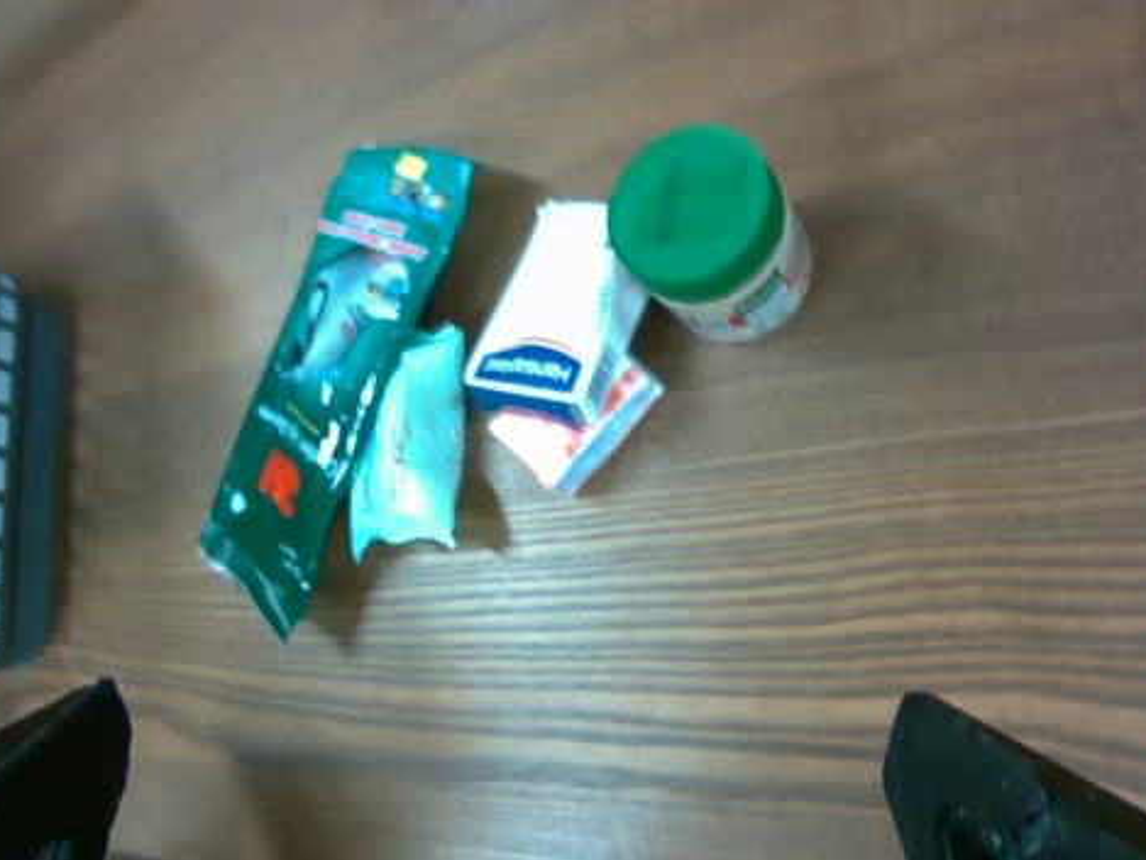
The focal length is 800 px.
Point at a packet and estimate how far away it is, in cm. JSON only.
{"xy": [392, 221], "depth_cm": 45.8}
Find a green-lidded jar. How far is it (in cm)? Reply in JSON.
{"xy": [712, 245], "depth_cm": 29.8}
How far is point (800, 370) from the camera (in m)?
0.356
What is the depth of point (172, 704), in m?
0.534
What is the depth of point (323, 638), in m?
0.474
